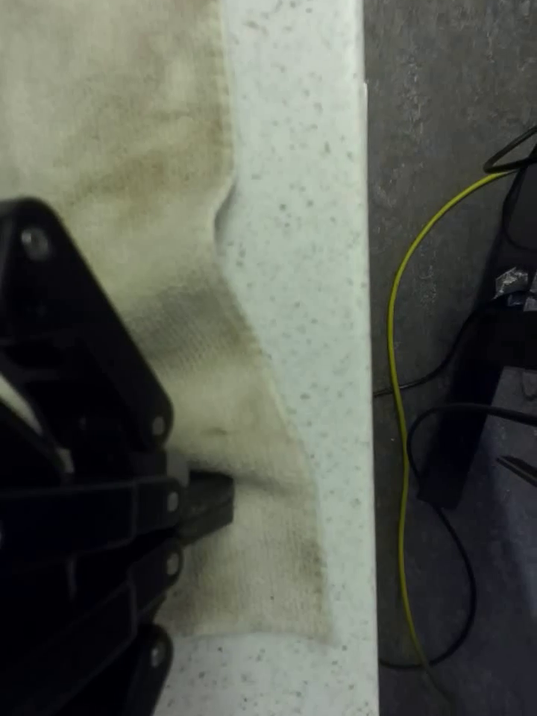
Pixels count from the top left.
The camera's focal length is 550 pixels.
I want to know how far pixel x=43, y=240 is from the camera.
about 0.089 meters
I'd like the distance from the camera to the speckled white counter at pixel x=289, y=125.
about 0.171 meters
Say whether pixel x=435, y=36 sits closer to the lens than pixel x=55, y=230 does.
no
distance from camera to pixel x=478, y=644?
about 1.030 meters
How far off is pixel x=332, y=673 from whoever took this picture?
about 0.173 meters
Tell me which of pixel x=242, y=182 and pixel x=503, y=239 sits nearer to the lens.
pixel x=242, y=182
